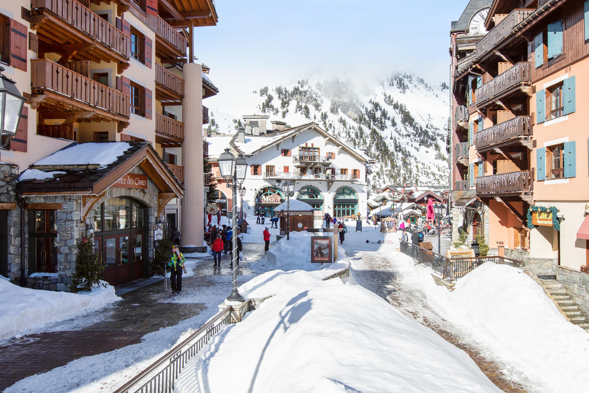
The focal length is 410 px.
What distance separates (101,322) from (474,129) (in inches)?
1004

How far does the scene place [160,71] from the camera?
71.9 feet

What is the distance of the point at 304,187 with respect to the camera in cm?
5510

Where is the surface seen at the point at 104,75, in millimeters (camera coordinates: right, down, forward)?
(-7841, -5018, 17244)

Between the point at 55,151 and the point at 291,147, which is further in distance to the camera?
the point at 291,147

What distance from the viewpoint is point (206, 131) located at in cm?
6993

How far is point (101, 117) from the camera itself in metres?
16.2

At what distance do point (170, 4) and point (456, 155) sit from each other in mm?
23110

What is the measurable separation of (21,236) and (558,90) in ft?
68.6

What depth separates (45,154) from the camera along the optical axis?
45.9 feet

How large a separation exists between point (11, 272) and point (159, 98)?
562 inches

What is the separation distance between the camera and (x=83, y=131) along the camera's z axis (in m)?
17.5

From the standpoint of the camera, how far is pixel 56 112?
586 inches

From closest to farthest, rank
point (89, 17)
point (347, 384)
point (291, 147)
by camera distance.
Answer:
1. point (347, 384)
2. point (89, 17)
3. point (291, 147)

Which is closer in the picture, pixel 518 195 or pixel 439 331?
pixel 439 331

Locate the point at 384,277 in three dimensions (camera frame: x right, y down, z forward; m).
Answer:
(4.53, 4.05, 20.19)

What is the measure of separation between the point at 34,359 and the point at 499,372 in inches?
408

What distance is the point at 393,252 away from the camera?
2846cm

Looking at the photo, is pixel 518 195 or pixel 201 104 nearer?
pixel 518 195

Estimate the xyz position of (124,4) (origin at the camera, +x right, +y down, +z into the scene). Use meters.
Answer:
(-7.07, -8.01, 17.37)

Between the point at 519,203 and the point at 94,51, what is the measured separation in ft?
69.5

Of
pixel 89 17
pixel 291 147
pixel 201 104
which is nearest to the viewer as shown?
pixel 89 17

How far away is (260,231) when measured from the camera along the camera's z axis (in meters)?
38.2
